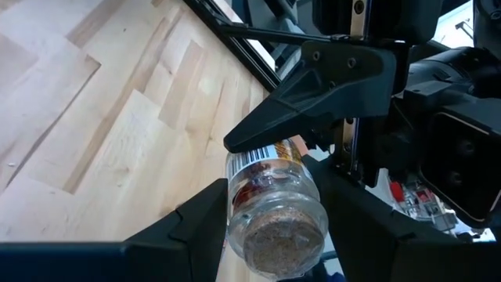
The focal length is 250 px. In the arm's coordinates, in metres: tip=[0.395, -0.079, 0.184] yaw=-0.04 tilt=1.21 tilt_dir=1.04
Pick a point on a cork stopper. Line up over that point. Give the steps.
Cork stopper: pixel (284, 234)
Spot straight below the gripper: (276, 187)
Error right in the image ~ -0.014 m (as if seen from straight overhead; perspective puts the point's pixel right of the landing spot)
Error up in the image ~ -0.026 m
Image right, in the arm's axes = (cos(yaw), sin(yaw)) = (cos(-0.04), sin(-0.04)) = (0.999, -0.040)
Image up, in the arm's axes = (-sin(yaw), cos(yaw)) = (0.040, 0.999)
Move = error right * image right + error up * image up = -0.014 * (0.999, -0.040) + (-0.026) * (0.040, 0.999) = (-0.015, -0.025) m
Goal = tip + move = (0.395, -0.079) + (-0.015, -0.025) = (0.380, -0.104) m
Distance to move = sqrt((-0.015)**2 + (-0.025)**2) = 0.029 m
Lined up before the move (within 0.02 m)? 0.029 >= 0.02, so no
